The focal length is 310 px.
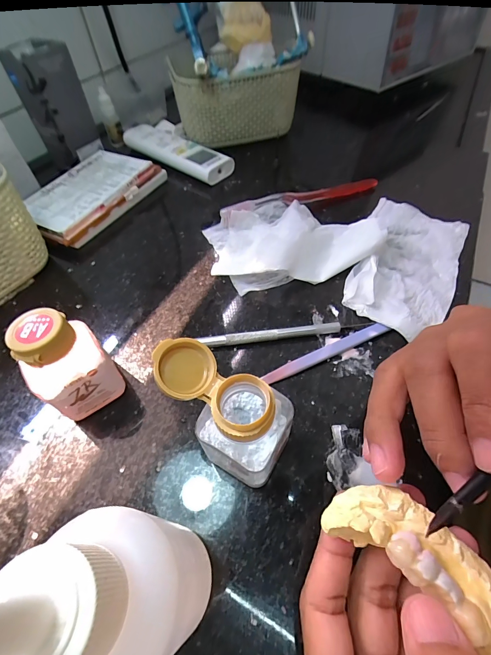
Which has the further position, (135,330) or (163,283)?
(163,283)

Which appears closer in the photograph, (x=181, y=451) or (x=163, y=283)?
(x=181, y=451)

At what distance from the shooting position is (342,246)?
28.8 cm

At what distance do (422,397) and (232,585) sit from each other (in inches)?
5.08

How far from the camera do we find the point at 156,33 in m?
0.474

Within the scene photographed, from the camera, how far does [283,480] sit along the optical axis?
18.0cm

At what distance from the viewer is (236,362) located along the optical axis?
8.90 inches

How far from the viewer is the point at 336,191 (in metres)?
0.341

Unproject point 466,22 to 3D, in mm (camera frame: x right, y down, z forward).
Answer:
(399, -550, 554)

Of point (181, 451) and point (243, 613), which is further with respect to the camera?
point (181, 451)

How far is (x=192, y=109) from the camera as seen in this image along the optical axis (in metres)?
0.391

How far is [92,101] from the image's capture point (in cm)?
45.0

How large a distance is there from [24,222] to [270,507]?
11.47 inches

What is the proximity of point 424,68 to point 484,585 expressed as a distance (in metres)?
0.766

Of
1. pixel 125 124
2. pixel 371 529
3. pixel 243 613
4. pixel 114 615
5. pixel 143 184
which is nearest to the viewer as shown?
pixel 114 615

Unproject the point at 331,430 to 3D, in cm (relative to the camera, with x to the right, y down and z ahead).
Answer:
(5.5, 6.5, 19.5)

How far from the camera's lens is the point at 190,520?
16.9 cm

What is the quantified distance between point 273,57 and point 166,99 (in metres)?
0.258

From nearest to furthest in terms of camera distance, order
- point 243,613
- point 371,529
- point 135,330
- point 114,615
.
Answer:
point 114,615, point 371,529, point 243,613, point 135,330

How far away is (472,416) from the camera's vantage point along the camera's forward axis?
0.112 meters

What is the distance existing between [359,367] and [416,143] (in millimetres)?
761

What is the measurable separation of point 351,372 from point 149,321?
0.164m

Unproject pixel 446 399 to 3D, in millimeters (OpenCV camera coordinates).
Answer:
(79, 28, 120)
